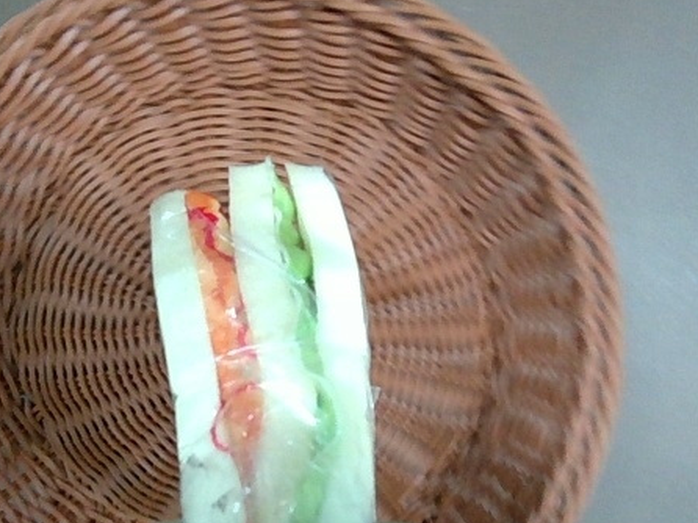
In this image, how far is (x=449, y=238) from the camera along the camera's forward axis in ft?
0.873

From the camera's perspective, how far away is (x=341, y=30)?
0.232 meters

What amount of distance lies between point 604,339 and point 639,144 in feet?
0.345

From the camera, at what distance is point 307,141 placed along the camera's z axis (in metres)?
0.263

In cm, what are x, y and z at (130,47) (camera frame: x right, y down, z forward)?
(-8.5, -8.3, 23.9)

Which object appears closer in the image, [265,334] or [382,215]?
[265,334]

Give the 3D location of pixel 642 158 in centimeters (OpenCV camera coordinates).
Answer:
(13.4, -4.6, 28.1)

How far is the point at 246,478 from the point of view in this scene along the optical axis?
0.120 m

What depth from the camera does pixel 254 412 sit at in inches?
5.04

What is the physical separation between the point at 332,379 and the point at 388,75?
14.7cm

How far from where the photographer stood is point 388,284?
26.3 centimetres

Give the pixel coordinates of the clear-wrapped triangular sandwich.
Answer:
(265, 420)

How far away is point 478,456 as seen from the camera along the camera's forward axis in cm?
26.4

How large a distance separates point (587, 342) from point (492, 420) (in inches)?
2.44

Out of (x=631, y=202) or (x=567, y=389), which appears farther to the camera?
(x=631, y=202)

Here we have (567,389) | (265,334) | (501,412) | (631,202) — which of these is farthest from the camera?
(631,202)

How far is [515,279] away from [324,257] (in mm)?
125

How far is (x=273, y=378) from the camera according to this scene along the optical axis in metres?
0.133
